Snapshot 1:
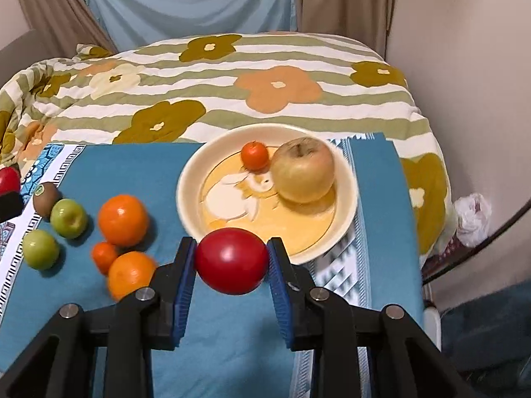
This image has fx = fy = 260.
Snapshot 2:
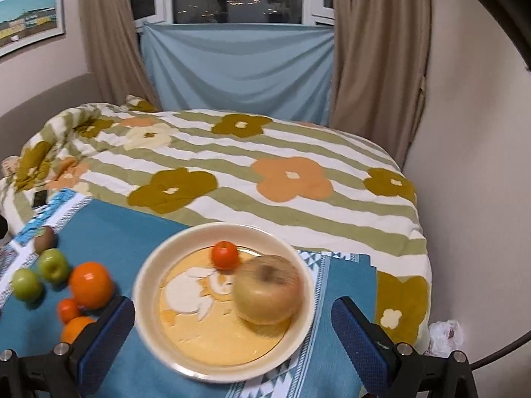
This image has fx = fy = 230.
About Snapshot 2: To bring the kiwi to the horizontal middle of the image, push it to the right.
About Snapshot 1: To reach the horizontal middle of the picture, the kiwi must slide right.
